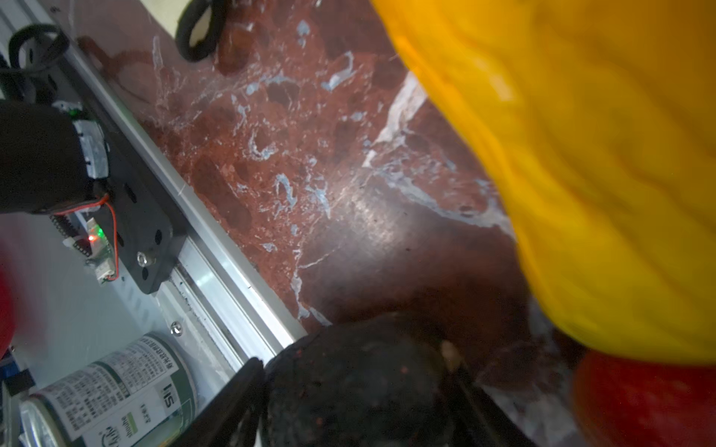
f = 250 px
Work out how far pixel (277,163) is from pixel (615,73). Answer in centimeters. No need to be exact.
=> 11 cm
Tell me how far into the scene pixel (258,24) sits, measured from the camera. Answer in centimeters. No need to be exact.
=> 11 cm
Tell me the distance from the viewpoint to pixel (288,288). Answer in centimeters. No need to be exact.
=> 13 cm
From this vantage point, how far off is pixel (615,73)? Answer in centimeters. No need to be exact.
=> 4 cm
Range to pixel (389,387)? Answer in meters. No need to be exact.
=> 0.07 m
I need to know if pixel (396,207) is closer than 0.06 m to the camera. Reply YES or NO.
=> NO
